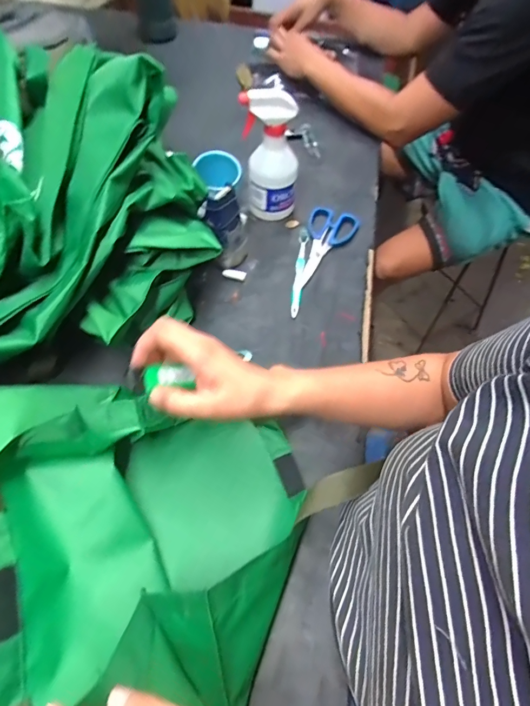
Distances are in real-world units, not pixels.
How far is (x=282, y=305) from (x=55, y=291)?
0.296 metres

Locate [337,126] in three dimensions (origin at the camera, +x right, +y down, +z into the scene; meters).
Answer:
(0.160, -0.501, 0.838)

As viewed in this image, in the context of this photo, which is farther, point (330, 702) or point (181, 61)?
point (181, 61)

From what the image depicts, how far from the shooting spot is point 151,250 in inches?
17.01

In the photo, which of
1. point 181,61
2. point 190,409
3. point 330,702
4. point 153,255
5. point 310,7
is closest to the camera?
point 190,409

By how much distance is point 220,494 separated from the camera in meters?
0.468

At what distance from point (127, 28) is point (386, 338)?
1302 mm

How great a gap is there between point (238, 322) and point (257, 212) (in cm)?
22.7

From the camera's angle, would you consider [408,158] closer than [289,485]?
No

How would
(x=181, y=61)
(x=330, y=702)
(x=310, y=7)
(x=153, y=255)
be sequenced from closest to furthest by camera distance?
1. (x=330, y=702)
2. (x=153, y=255)
3. (x=310, y=7)
4. (x=181, y=61)

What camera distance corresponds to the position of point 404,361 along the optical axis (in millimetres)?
381

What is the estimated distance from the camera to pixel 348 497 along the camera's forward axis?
0.349m

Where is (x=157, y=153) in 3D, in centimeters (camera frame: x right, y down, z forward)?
(-14.0, -26.0, 49.3)

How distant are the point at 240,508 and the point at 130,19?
128.7cm

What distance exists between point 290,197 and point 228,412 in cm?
43.4

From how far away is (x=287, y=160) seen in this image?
58.8cm

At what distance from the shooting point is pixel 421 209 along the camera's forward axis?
1.137 metres

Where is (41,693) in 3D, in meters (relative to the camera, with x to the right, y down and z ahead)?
(-0.171, 0.260, 0.289)

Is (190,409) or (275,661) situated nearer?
(190,409)

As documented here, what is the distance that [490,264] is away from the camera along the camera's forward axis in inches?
54.19

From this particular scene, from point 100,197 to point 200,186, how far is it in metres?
0.162

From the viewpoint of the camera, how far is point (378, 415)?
0.367 meters

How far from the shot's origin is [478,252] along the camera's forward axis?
942 mm
